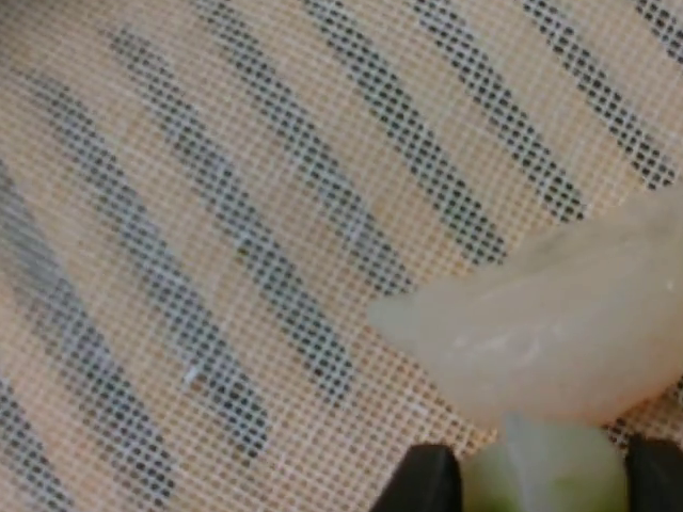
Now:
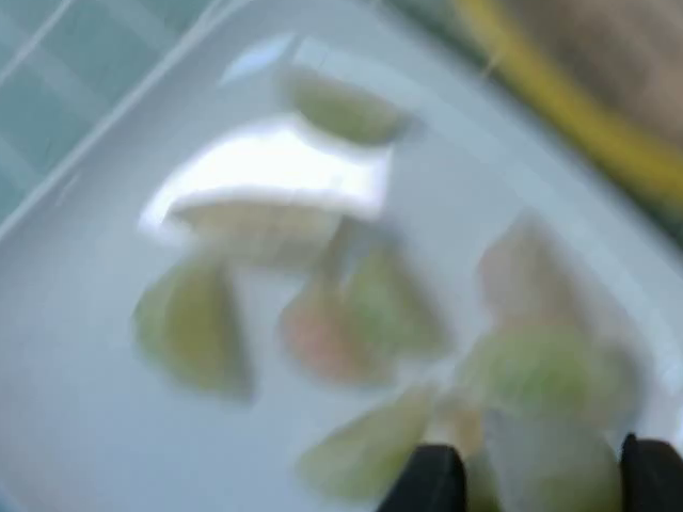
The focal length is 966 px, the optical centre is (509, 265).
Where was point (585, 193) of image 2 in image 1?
out of view
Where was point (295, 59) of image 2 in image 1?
out of view
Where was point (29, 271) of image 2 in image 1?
out of view
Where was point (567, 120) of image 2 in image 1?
out of view
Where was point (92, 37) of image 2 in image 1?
out of view
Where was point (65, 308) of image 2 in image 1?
out of view
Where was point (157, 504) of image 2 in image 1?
out of view
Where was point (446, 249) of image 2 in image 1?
out of view
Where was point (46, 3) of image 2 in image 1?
out of view
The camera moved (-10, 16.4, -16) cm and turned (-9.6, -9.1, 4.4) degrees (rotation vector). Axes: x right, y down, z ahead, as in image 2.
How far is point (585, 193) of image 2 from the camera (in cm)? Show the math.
In image 1: out of view, so can't triangulate
Depth by eye: about 30.8 cm
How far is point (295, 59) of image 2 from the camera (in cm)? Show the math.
In image 1: out of view, so can't triangulate
Depth by eye: about 33.6 cm
